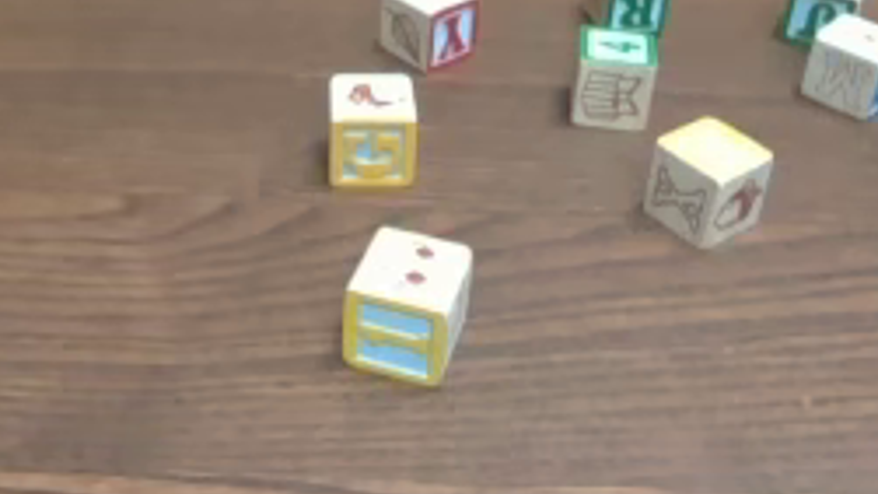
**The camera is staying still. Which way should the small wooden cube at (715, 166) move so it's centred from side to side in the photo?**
left

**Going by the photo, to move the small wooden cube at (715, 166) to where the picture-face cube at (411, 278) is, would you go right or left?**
left

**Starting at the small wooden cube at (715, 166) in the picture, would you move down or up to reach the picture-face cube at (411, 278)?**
down

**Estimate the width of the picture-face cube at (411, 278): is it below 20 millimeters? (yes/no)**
no

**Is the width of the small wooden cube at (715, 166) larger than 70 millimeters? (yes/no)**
no

